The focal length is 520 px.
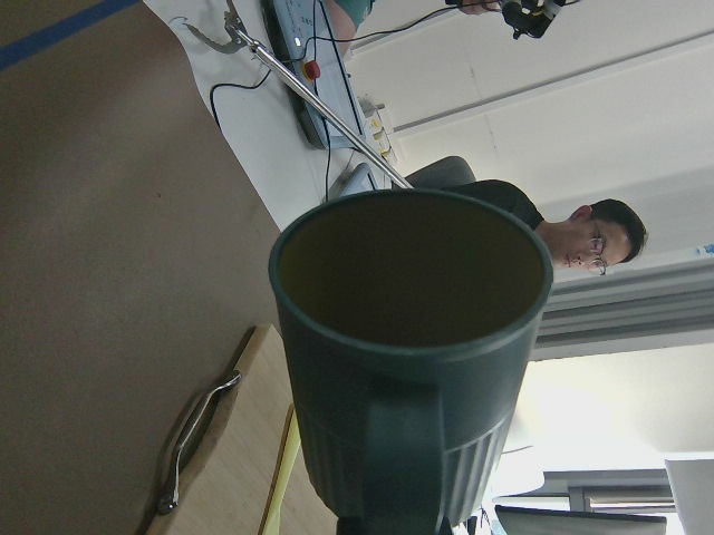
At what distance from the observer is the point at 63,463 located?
28.7 cm

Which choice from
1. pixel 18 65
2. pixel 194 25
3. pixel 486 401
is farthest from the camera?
pixel 194 25

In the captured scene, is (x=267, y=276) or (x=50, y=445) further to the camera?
(x=267, y=276)

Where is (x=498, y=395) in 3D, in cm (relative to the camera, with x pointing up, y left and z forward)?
(-3.3, -3.8, 13.9)

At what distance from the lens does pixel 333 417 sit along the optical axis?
0.482 ft

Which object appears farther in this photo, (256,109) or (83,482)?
(256,109)

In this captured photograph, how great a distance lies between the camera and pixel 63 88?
1.083 feet

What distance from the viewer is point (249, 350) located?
17.56 inches

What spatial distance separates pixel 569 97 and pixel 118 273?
2.432m

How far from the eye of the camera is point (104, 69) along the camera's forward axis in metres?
0.364

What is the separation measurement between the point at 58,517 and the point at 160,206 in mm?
213

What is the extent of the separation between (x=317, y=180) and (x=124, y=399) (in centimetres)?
61.1

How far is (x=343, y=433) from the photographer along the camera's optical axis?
148 mm

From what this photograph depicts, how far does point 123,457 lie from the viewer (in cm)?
32.3

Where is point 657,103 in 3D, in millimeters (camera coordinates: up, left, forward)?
(741, -1327, 2287)

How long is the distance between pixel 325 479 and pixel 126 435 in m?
0.210

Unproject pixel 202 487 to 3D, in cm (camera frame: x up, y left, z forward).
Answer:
(-15.1, 10.7, 35.9)

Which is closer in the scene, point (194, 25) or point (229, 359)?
point (229, 359)

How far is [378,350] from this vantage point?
0.408 feet

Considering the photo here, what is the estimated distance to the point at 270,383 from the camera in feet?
1.486

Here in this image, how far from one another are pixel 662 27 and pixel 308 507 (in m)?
2.384

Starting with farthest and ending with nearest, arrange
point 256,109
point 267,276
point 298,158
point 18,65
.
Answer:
point 298,158 > point 256,109 > point 267,276 > point 18,65

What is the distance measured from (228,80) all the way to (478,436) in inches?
25.85
